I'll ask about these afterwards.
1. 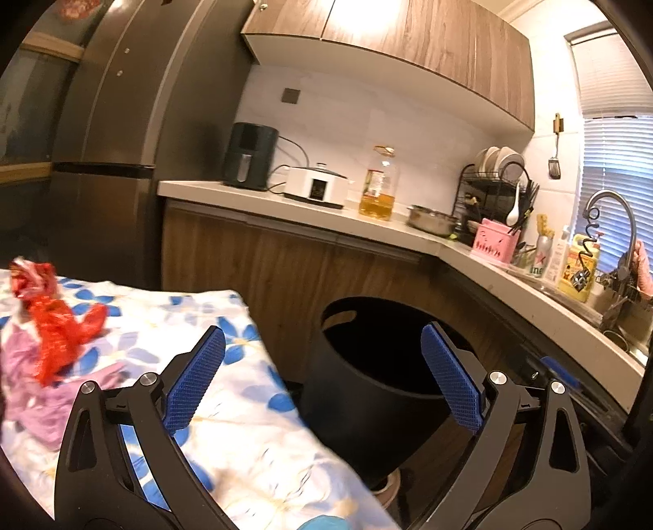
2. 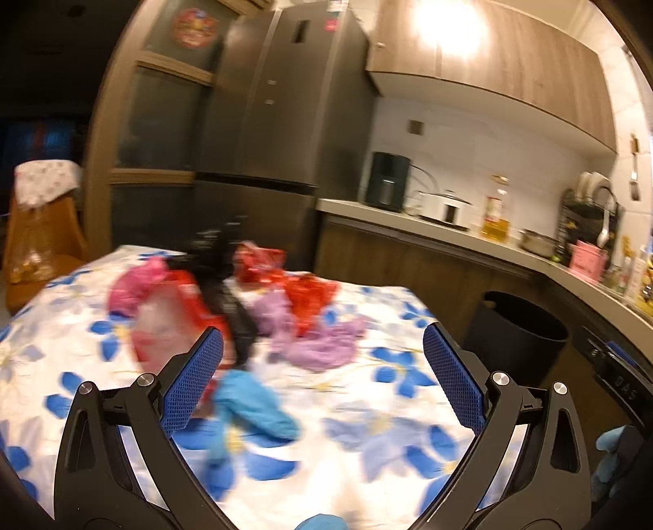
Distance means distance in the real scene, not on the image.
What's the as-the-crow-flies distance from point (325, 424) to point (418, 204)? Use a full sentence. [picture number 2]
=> The distance from point (325, 424) to point (418, 204) is 1.224 metres.
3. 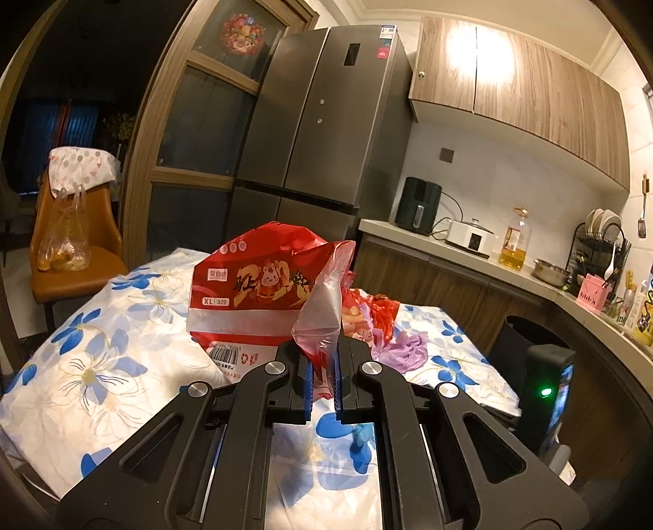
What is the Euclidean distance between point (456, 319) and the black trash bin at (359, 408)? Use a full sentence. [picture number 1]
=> In the real scene, point (456, 319) and the black trash bin at (359, 408) are separated by 0.523 metres, point to point.
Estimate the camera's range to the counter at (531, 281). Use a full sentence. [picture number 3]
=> The counter at (531, 281) has a depth from the camera of 0.767 metres.
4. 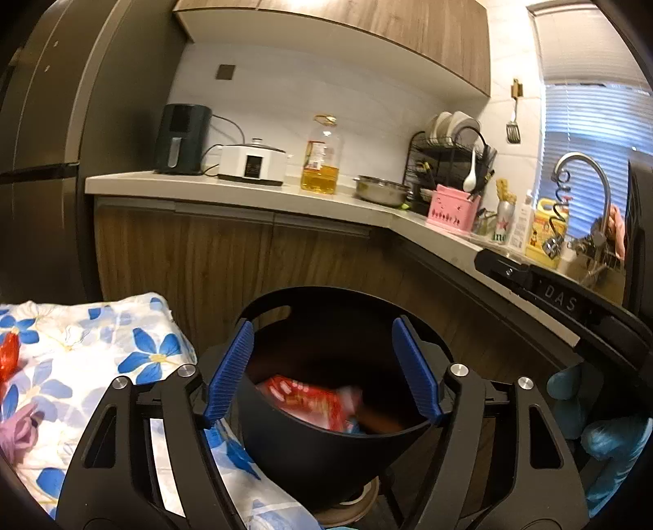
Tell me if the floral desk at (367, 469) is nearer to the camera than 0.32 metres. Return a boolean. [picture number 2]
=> true
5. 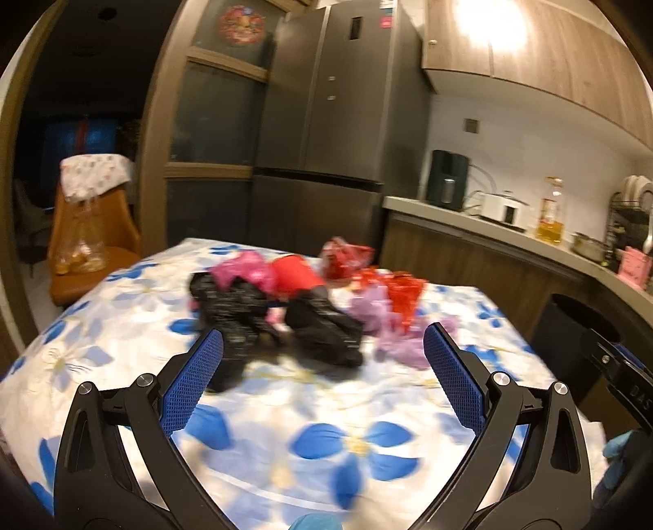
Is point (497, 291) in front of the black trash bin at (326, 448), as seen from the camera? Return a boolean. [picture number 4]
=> false
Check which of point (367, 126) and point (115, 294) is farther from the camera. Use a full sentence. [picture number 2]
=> Of point (367, 126) and point (115, 294), the one sitting further away is point (367, 126).
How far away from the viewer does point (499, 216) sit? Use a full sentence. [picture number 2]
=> The range from the camera to point (499, 216) is 1.003 metres.
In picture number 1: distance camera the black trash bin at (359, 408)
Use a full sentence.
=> The camera is separated from the black trash bin at (359, 408) by 0.210 metres.
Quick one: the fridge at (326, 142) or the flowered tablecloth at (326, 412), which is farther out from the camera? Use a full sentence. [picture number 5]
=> In terms of distance to the camera, between the flowered tablecloth at (326, 412) and the fridge at (326, 142) the larger belongs to the fridge.
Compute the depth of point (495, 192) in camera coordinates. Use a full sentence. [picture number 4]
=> The distance between the lens and point (495, 192) is 0.902 metres.
